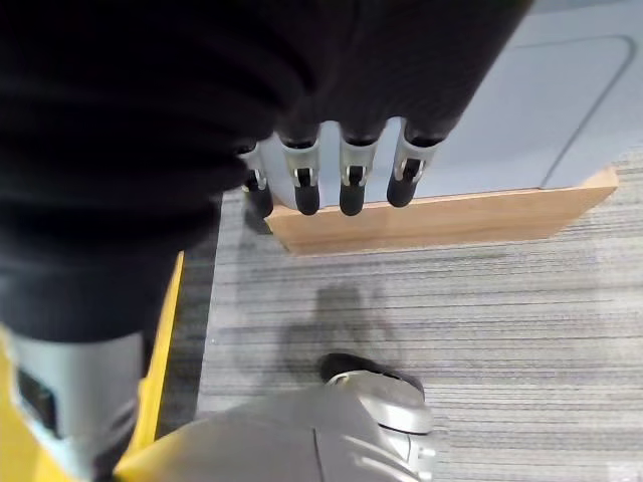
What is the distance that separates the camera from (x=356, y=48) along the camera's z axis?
6.1cm

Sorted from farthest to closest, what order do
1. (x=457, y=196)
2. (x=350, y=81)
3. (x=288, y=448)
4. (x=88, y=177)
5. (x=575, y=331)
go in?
(x=575, y=331) > (x=457, y=196) > (x=288, y=448) > (x=350, y=81) > (x=88, y=177)

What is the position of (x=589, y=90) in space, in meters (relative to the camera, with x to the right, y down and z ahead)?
(0.208, -0.121, 0.230)

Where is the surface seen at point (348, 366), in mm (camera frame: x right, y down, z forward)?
(72, 192, 547)

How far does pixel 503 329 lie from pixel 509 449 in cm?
17.6

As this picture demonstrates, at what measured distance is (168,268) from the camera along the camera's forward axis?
0.073m

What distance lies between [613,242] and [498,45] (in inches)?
25.67

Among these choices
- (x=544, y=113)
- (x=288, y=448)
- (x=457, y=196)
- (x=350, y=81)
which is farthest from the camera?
(x=457, y=196)

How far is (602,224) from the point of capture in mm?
536

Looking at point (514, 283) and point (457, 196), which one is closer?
point (457, 196)

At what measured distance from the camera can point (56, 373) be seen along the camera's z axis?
3.68 inches

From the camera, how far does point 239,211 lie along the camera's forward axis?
2.246 feet

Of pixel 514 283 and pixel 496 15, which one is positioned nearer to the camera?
pixel 496 15

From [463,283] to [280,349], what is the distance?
1.129ft

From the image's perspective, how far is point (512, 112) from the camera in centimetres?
25.9

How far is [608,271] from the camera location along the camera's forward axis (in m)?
0.513

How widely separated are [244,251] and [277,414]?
0.524 metres

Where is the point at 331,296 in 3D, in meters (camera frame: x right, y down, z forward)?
(0.046, 0.077, 0.587)

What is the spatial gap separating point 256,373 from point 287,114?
57.3 cm

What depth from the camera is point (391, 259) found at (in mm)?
586

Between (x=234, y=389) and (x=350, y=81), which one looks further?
(x=234, y=389)

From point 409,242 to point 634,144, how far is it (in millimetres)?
315

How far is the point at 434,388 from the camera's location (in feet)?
1.685
